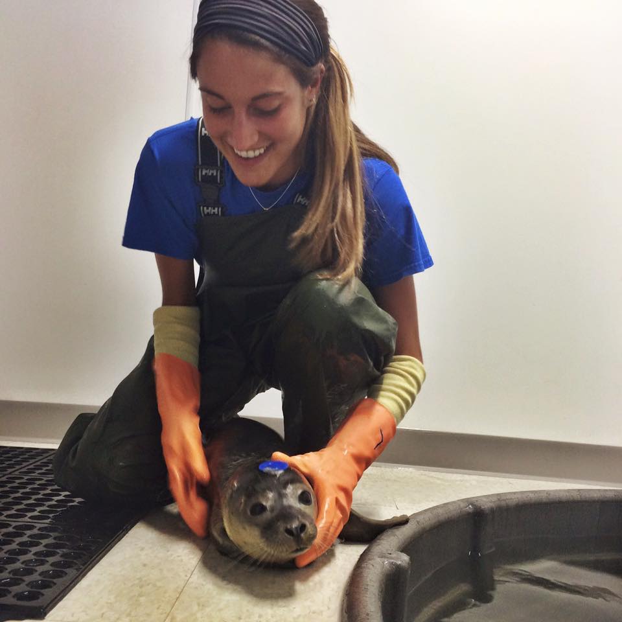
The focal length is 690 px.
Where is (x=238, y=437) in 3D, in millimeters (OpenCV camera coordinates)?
(-141, 245, 1323)

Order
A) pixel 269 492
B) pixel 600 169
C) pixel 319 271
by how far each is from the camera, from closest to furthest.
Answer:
pixel 269 492 → pixel 319 271 → pixel 600 169

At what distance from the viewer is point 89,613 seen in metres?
0.91

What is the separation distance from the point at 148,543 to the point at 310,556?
292 millimetres

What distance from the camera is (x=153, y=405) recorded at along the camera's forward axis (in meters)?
1.36

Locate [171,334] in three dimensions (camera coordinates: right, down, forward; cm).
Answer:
(-28, 5, 138)

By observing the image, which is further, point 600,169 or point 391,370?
point 600,169

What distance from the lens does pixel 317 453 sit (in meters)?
1.19

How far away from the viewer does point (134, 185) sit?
4.53 ft

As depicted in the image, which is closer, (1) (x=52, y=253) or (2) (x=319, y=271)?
(2) (x=319, y=271)

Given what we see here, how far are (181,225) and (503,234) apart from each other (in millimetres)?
1026

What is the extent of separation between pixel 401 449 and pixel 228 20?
1324 millimetres

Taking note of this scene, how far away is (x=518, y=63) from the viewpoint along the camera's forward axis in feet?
6.26

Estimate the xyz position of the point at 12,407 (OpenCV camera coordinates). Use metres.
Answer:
(-0.87, 0.28, 2.00)

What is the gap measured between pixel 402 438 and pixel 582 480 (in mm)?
529

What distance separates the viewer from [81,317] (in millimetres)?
1997

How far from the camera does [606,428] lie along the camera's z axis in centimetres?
203

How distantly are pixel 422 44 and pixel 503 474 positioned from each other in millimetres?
1234

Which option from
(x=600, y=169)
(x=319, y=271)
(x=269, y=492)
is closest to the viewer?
(x=269, y=492)

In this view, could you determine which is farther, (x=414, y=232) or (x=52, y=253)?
(x=52, y=253)

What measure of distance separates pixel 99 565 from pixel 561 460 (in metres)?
1.42

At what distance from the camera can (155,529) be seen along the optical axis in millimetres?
1242

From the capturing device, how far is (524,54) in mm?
1906
